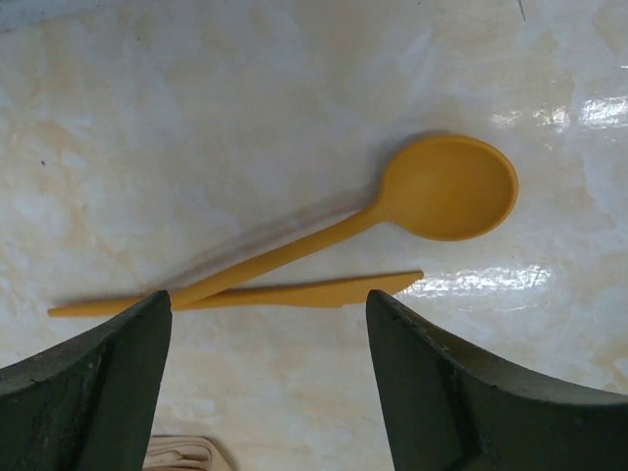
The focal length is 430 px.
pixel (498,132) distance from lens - 15.1 cm.
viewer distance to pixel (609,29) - 13.3 cm.
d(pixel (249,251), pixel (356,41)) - 9.4 cm.
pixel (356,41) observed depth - 14.1 cm.
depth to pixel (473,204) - 15.2 cm.
